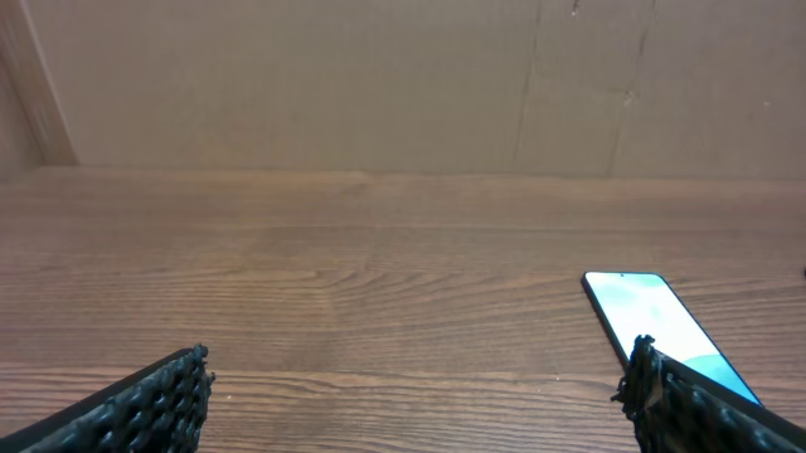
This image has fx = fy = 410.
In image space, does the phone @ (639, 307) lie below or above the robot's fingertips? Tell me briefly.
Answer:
The phone @ (639, 307) appears above the robot's fingertips in the photo.
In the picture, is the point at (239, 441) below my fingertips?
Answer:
Yes.
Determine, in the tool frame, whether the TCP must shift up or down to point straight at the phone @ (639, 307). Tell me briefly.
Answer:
Move the gripper down.
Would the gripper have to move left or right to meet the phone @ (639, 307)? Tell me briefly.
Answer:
For the phone @ (639, 307), it's right.
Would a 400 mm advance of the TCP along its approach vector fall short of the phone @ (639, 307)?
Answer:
no
